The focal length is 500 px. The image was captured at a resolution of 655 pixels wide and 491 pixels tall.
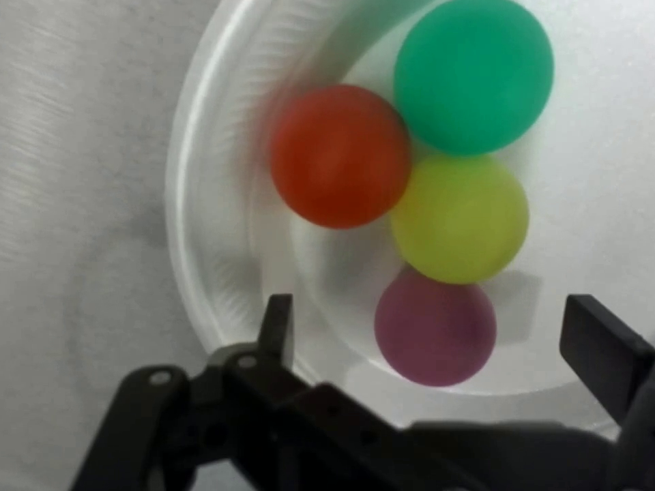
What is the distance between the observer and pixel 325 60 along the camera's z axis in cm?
13.6

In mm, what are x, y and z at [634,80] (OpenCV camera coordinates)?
(90, -48, 147)

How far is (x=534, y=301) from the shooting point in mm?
183

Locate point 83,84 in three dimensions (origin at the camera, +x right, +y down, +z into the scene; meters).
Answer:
(-0.073, -0.048, 0.150)

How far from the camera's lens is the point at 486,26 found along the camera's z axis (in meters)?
0.116

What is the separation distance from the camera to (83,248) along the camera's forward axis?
0.577ft

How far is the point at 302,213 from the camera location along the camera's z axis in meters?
0.133

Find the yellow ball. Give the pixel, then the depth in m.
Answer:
[461, 225], 0.135 m

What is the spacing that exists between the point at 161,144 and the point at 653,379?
0.475 feet

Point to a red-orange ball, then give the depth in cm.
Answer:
[340,157], 12.3 cm

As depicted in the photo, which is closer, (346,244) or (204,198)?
(204,198)

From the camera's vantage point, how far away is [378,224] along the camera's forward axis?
0.548 ft

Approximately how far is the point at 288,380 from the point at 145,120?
0.095m

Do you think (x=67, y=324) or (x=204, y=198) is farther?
(x=67, y=324)

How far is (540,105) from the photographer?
0.123 meters

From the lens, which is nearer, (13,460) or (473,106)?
(473,106)

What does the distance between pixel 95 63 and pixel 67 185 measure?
0.137 feet

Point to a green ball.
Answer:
(473, 75)

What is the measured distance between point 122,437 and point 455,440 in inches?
2.40

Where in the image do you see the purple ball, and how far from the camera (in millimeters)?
(436, 335), 152 millimeters

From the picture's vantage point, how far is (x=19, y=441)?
221 millimetres
